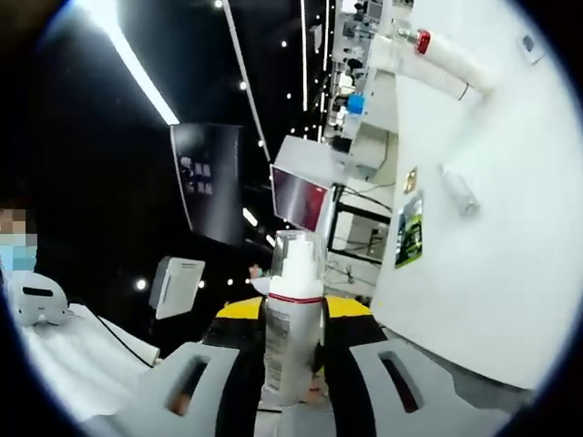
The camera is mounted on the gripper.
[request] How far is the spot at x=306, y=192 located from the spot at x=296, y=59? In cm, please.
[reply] 512.2 centimetres
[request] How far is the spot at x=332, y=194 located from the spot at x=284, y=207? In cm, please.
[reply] 30.9 centimetres
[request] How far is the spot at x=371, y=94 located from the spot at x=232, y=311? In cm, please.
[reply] 290.7 centimetres
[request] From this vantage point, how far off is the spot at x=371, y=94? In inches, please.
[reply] 84.2 inches
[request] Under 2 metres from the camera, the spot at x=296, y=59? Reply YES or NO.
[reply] NO
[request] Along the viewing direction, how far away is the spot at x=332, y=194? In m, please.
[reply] 0.603 metres
